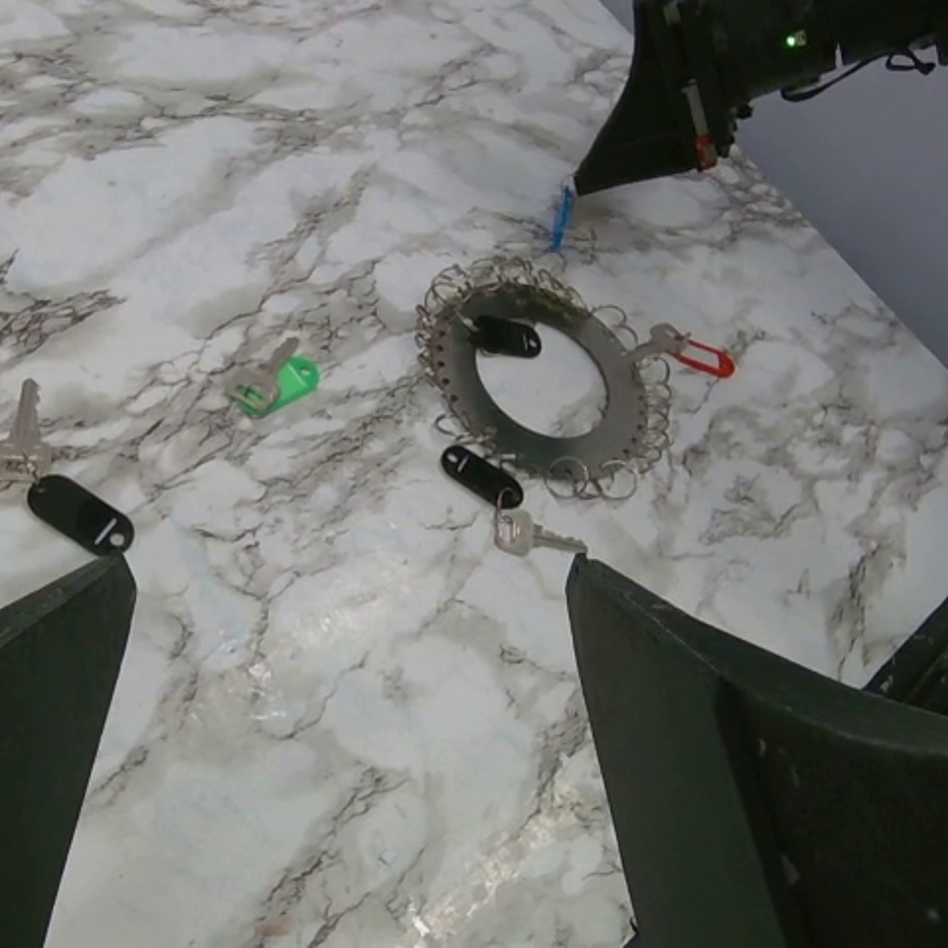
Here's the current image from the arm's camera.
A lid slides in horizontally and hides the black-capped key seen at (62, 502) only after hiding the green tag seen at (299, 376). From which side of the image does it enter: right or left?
right
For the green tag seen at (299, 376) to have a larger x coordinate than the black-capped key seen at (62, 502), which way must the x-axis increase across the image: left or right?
right
